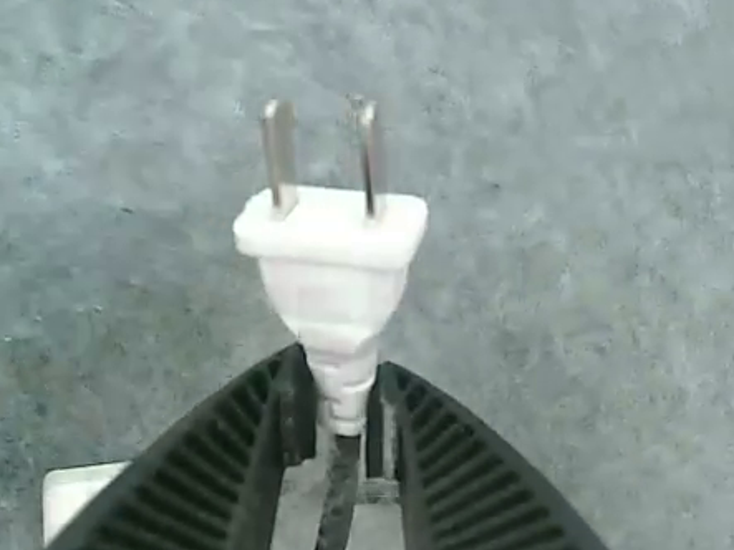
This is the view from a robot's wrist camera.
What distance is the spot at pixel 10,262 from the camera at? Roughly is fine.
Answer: About 25cm from the camera.
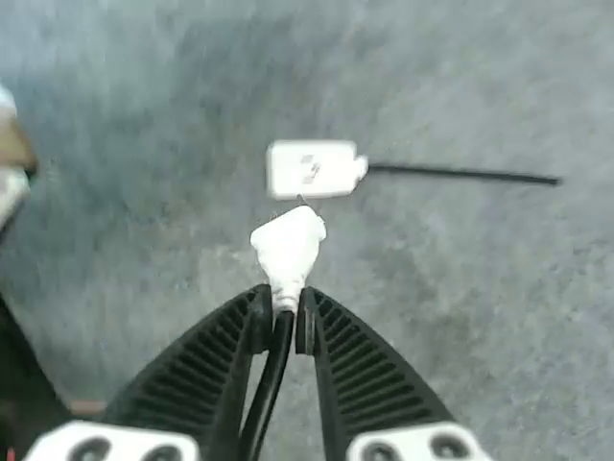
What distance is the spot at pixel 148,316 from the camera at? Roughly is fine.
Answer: About 26cm from the camera.
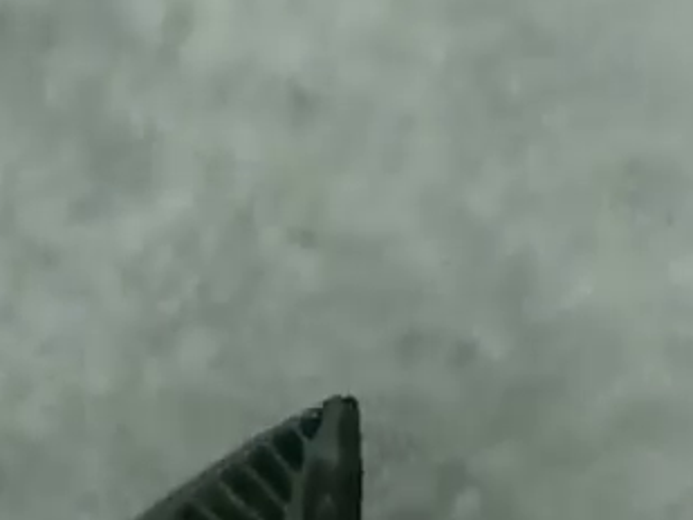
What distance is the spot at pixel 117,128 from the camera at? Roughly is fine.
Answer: About 20cm from the camera.
